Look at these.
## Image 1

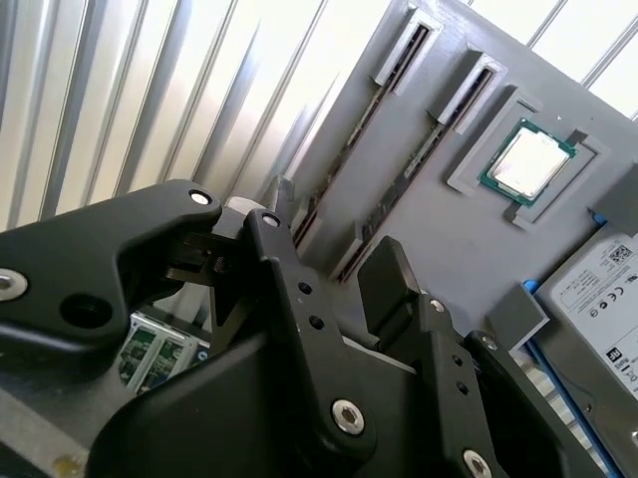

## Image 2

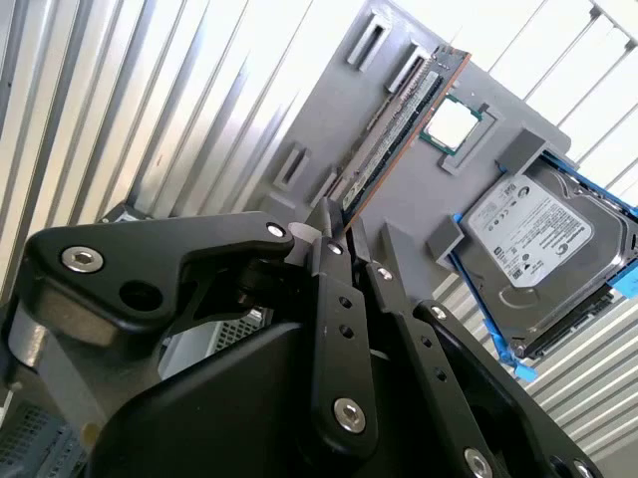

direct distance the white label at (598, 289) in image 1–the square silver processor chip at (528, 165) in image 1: 7.9 cm.
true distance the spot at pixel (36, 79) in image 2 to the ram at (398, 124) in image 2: 32.4 cm.
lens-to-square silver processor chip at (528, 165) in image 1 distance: 21.0 cm.
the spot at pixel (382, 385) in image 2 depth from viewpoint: 8.2 cm.
